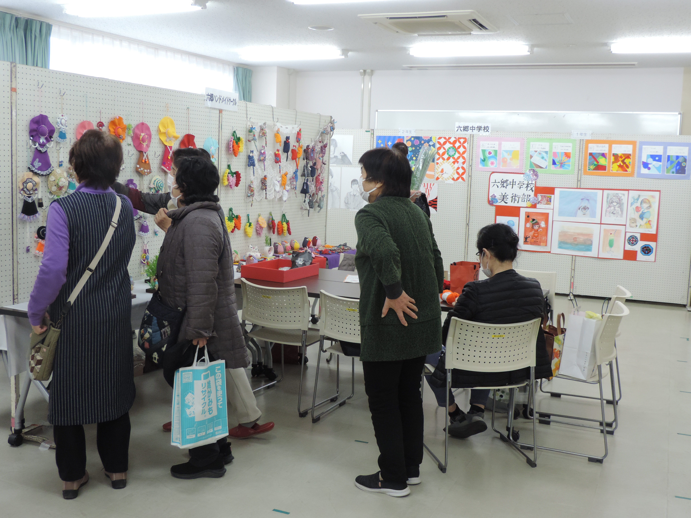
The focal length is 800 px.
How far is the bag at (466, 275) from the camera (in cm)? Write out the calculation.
Endpoints: (460, 261), (460, 294)
True span: about 19.1 cm
Apparent span = 294 - 261 = 33 px
Depth = focal length * true span / apparent span = 800 * 19.1 / 33 = 463.0 cm
